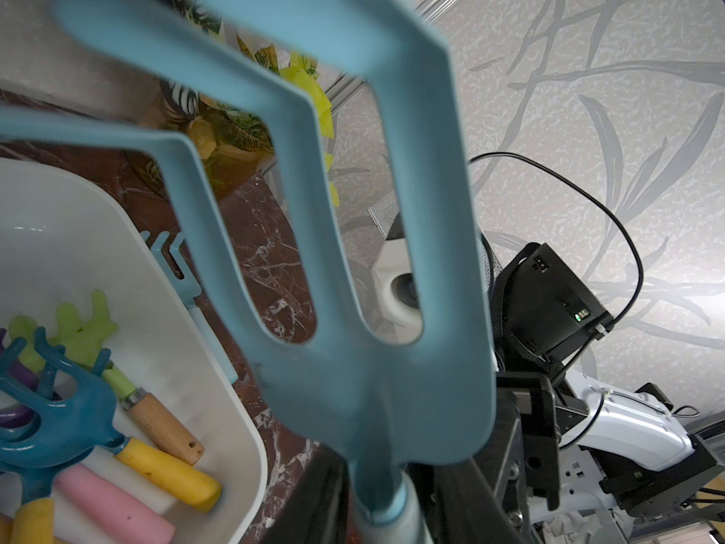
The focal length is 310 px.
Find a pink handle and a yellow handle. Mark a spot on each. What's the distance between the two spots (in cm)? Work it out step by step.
Pink handle: at (110, 507), depth ≈ 23.8 cm
Yellow handle: at (192, 486), depth ≈ 28.5 cm
Gap in the image plane ≈ 3.7 cm
Depth gap = 28.5 - 23.8 = 4.7 cm
Distance = sqrt(gap in the image plane^2 + depth gap^2) = sqrt(3.7^2 + 4.7^2) = 6.0 cm
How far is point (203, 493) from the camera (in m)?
0.29
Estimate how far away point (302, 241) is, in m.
0.07
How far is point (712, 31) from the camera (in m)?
0.57
